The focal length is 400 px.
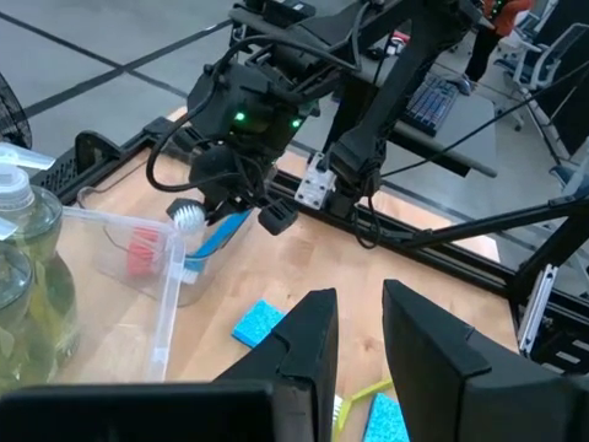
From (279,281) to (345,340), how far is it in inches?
4.97

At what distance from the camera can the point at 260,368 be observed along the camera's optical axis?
0.06 m

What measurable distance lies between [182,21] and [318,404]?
3850mm

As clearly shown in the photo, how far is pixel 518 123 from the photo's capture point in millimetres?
4105

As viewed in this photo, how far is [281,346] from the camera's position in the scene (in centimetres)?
6.9

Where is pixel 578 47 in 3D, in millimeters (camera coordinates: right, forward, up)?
(2794, 3724, 1711)

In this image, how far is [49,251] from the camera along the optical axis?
1.032 feet

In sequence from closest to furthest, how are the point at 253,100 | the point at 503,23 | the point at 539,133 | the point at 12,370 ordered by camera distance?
the point at 12,370
the point at 253,100
the point at 503,23
the point at 539,133

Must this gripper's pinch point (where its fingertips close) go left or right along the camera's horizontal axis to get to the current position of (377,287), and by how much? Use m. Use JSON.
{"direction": "right", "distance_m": 0.116}

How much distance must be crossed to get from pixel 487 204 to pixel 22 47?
3026 millimetres

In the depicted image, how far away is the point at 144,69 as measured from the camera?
8.581ft

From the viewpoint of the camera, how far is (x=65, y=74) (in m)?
2.31

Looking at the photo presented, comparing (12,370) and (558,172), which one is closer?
(12,370)

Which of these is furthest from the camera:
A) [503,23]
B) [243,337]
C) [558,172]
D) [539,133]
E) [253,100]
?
[539,133]

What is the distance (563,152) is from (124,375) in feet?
14.32

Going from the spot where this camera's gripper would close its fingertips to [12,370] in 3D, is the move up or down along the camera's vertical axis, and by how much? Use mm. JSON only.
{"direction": "down", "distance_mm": 89}

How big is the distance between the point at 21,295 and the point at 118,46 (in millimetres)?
2949

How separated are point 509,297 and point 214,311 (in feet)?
1.75

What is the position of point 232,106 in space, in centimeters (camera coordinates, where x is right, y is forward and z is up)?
(-5.8, 37.7, 10.7)

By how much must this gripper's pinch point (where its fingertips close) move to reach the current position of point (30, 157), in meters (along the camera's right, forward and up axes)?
(-0.190, 0.162, 0.062)

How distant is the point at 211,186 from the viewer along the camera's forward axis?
47.2cm

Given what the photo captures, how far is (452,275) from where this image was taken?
2.322 ft

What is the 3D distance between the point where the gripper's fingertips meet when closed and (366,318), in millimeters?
493

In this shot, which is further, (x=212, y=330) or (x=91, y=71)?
(x=91, y=71)

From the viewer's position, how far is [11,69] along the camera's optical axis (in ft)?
7.22

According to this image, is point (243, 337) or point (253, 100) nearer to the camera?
point (253, 100)

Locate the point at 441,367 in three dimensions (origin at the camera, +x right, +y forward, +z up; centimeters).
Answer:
(2.4, 6.4, -2.4)
